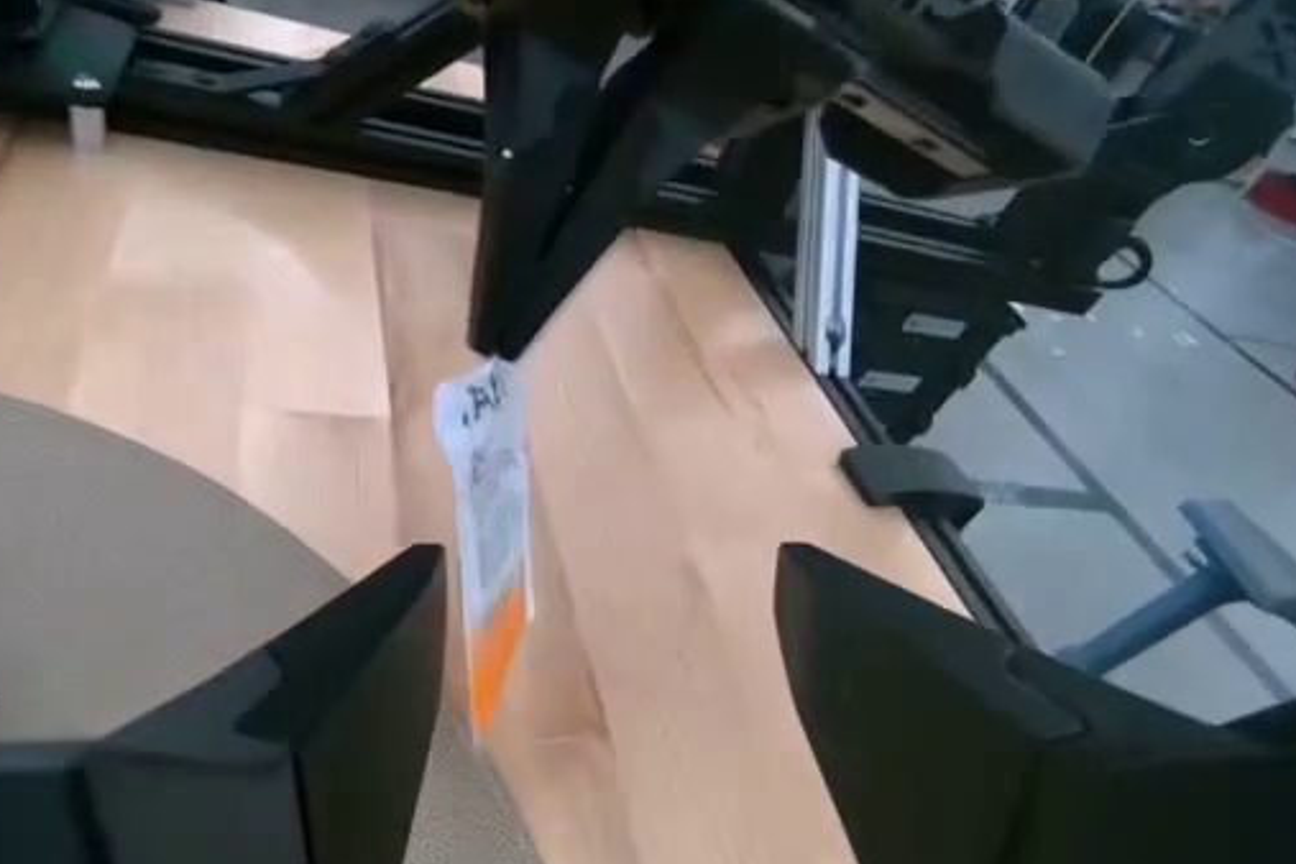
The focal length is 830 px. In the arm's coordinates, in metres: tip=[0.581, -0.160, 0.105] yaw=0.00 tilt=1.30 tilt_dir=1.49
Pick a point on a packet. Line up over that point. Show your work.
Packet: at (481, 550)
Going straight down, the gripper lands: below the picture
Gap right in the picture ≈ -0.012 m
Gap up in the picture ≈ 0.041 m
Picture right, in the arm's axes = (cos(yaw), sin(yaw)) = (cos(0.00), sin(0.00)) = (1.000, 0.000)
Picture up, in the arm's axes = (-sin(yaw), cos(yaw)) = (0.000, 1.000)
Move = gap right · picture right + gap up · picture up = -0.012 · (1.000, 0.000) + 0.041 · (0.000, 1.000) = (-0.012, 0.041) m
Goal = tip + move = (0.581, -0.160) + (-0.012, 0.041) = (0.569, -0.119) m
Distance to move = √((-0.012)² + 0.041²) = 0.043 m
Lined up already (within 0.02 m)? 0.043 ≥ 0.02, so no
